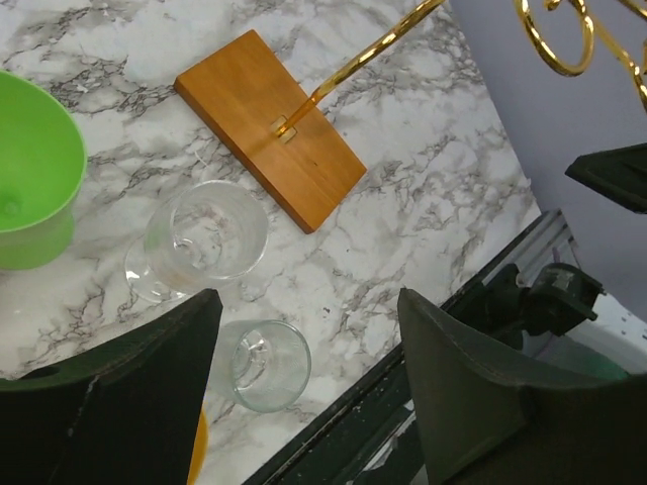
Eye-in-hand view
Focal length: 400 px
Prompt: Quick one: depth of point <105, 456>?
Response: ~7.0 cm

Prompt: i need the depth for point <207, 121>
Response: ~41.3 cm

Prompt: distance camera point <572, 128>
Response: ~69.6 cm

Prompt: how far point <423, 212> from point <428, 220>
Response: ~1.4 cm

Prompt: how far away is point <325, 402> from the camera in this shot
Response: ~44.1 cm

Prompt: How far into the scene is point <471, 120>, counting from the camera?
Response: ~68.4 cm

Prompt: So how far away from us is point <423, 212> in this picture?
Response: ~57.8 cm

Prompt: Where along the depth axis is point <428, 220>, counting from the camera?
Response: ~58.1 cm

